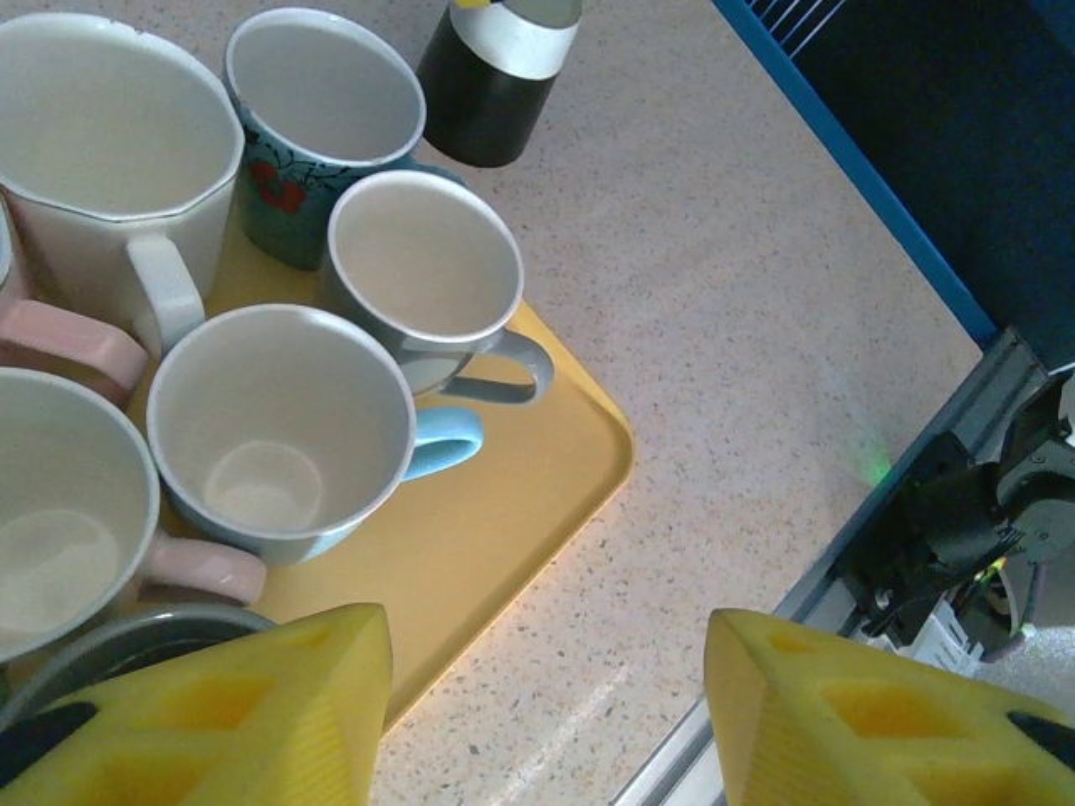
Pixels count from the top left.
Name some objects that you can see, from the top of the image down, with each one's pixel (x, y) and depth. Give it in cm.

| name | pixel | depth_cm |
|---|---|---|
| blue dish rack | [793, 41] | 69.5 |
| black and white cup | [487, 74] | 38.4 |
| white mug with blue handle | [323, 104] | 30.8 |
| white mug | [121, 151] | 24.1 |
| gray mug | [420, 262] | 29.7 |
| mug with pink handle | [34, 333] | 19.2 |
| white mug with blue handle | [276, 430] | 28.8 |
| mug with pink handle | [81, 499] | 24.5 |
| yellow tray | [445, 553] | 32.0 |
| gray mug | [152, 637] | 16.9 |

